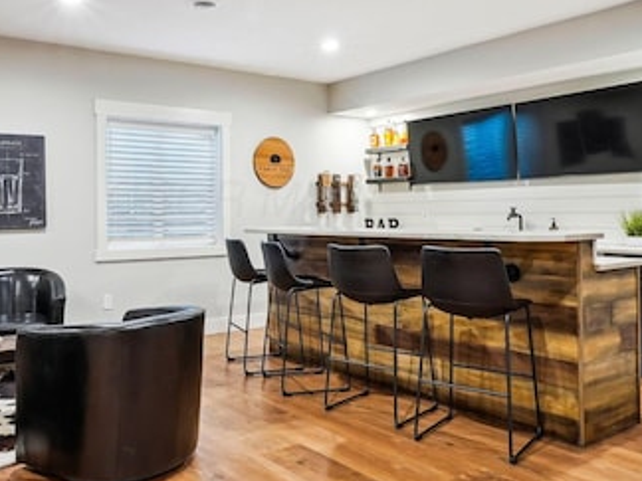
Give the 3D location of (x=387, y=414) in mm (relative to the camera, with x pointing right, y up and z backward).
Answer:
(354, -976, -3845)

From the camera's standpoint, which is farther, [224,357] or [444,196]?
[444,196]

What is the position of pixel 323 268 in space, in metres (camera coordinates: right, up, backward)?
(0.00, -0.20, -4.87)

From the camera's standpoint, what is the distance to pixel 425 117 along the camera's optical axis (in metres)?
6.81

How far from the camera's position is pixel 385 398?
13.7ft

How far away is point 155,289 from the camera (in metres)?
5.61

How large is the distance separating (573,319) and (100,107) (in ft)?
12.7

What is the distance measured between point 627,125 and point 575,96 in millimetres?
475

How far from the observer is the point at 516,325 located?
363cm

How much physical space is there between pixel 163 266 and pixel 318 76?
2.51 meters

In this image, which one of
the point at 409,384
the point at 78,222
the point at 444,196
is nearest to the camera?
the point at 409,384

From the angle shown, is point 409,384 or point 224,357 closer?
point 409,384

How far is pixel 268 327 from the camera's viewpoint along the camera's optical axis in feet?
17.3

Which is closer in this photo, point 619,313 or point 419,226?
point 619,313

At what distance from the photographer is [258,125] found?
638cm

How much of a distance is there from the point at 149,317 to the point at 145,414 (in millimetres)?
420

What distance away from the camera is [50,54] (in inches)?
195

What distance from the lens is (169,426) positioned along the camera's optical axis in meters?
2.85

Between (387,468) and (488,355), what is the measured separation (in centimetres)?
101

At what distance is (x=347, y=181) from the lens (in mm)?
7172

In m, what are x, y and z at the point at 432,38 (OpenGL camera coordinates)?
(0.89, 1.64, -5.34)

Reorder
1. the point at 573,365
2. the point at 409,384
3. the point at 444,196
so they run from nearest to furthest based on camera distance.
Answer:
the point at 573,365
the point at 409,384
the point at 444,196

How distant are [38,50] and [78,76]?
373 millimetres
